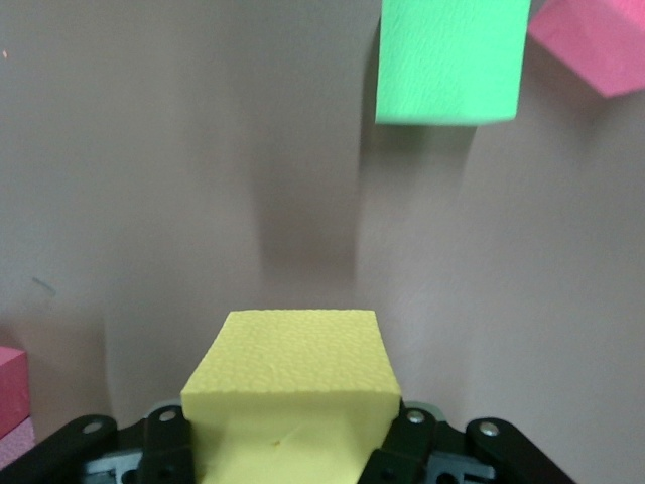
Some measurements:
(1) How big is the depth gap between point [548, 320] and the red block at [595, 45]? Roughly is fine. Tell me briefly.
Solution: 7 cm.
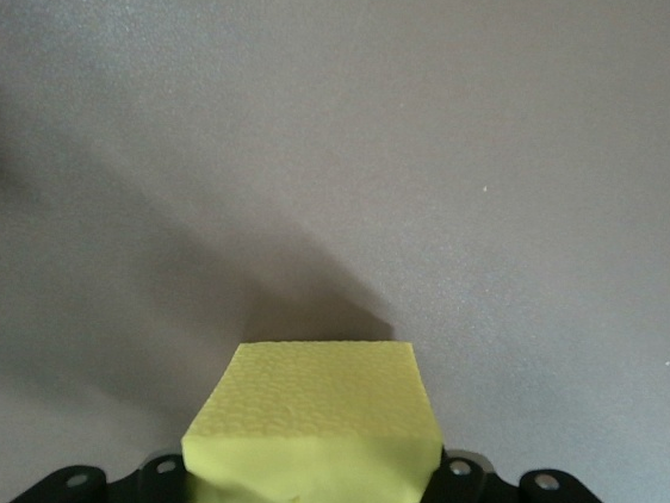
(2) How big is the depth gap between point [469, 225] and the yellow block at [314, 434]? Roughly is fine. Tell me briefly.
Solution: 6 cm.
